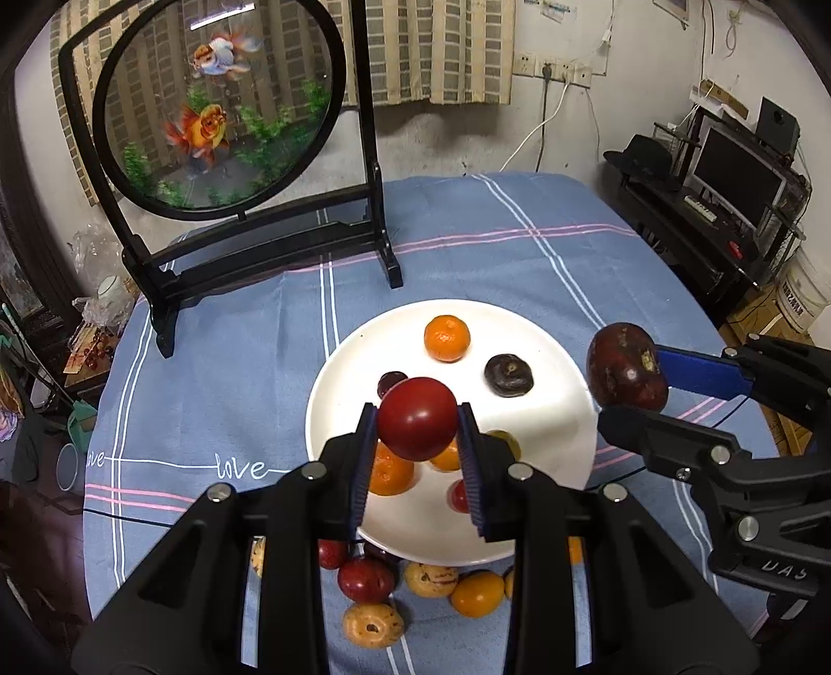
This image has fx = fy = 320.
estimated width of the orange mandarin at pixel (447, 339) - 45 millimeters.
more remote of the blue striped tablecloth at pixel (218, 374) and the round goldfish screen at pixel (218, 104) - The blue striped tablecloth.
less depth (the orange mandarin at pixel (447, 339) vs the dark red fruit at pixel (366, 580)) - The dark red fruit.
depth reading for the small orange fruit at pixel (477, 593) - 167 millimeters.
